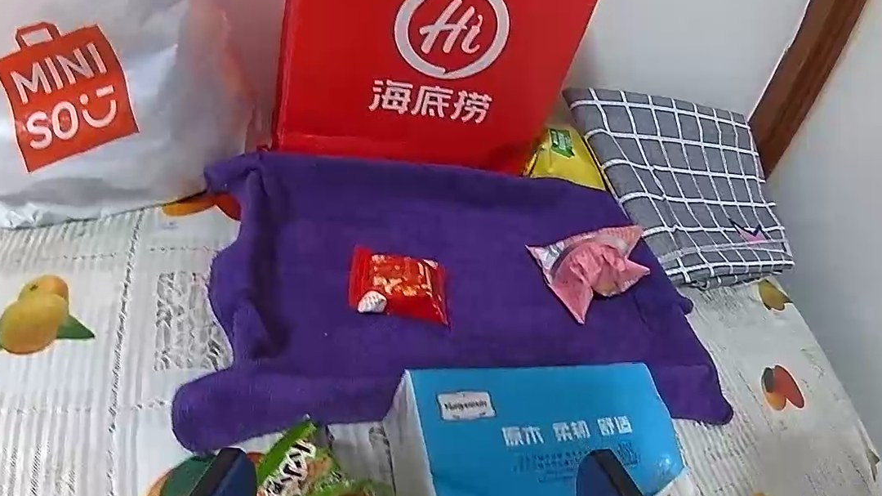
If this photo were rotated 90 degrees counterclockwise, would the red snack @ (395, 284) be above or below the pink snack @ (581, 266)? below
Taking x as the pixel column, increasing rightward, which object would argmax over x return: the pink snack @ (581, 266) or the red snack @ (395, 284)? the pink snack
